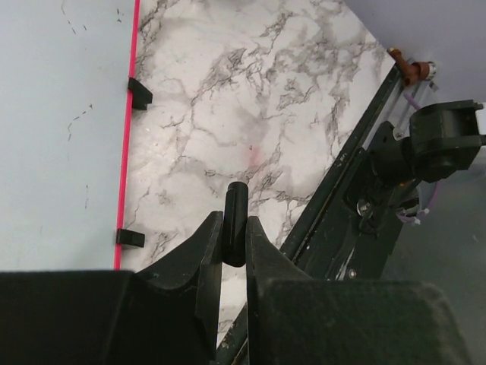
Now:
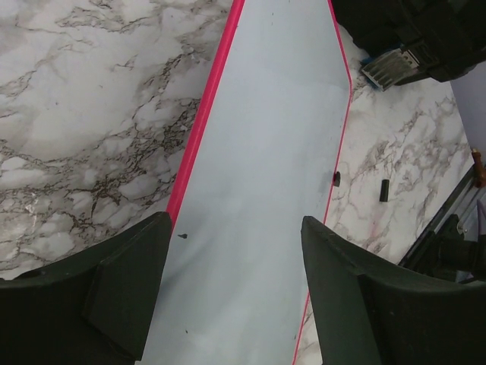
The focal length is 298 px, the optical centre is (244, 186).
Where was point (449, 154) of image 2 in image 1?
[354, 56]
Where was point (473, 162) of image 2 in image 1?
[393, 61]
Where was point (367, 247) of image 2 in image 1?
[248, 181]
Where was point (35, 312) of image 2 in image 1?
on the gripper
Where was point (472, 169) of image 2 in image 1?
[395, 68]
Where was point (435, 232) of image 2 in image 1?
[364, 148]
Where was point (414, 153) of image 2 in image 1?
[295, 58]
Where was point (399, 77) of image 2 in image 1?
out of view
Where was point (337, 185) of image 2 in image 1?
[142, 98]
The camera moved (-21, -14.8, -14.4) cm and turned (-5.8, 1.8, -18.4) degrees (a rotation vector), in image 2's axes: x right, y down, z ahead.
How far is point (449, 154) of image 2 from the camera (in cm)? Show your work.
Same point in image 1: (354, 56)
Lens distortion: small
With the camera's turn undone = (354, 56) rotated by (5.8, -1.8, 18.4) degrees = (389, 63)
Disparity in y = 63 - 154 = -91 px
Pixels from centre = 63 - 186 = -123 px
Depth = (focal length × move down - pixels from centre × move ahead) / disparity = (298 × (-14.8) - (-123) × (-14.4)) / (-91) = (-4410.4 - 1771.2) / (-91) = -6181.6 / (-91) = 67.9 cm
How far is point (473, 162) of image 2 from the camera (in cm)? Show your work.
Same point in image 1: (393, 61)
Lens distortion: small
With the camera's turn undone = (393, 61) rotated by (5.8, -1.8, 18.4) degrees = (424, 81)
Disparity in y = 81 - 162 = -81 px
Pixels from centre = 81 - 186 = -105 px
Depth = (focal length × move down - pixels from centre × move ahead) / disparity = (298 × (-14.8) - (-105) × (-14.4)) / (-81) = (-4410.4 - 1512) / (-81) = -5922.4 / (-81) = 73.1 cm
